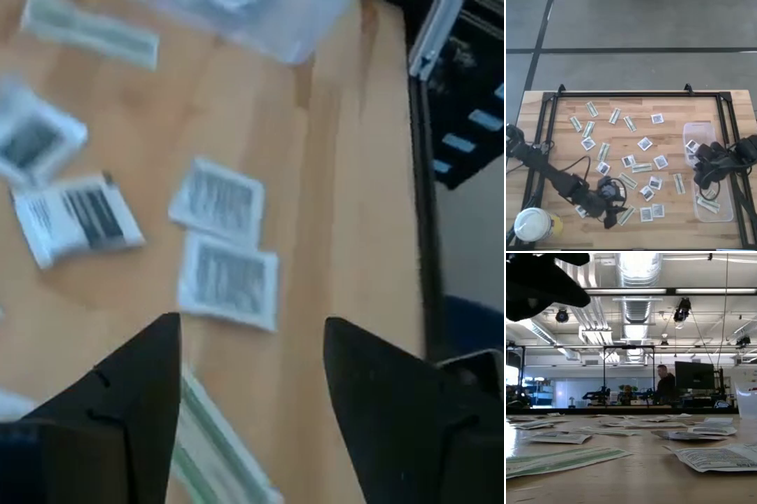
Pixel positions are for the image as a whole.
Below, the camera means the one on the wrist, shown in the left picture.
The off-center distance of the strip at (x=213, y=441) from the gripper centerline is 1.2 cm to the left.
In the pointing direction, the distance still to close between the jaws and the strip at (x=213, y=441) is 7.4 cm.
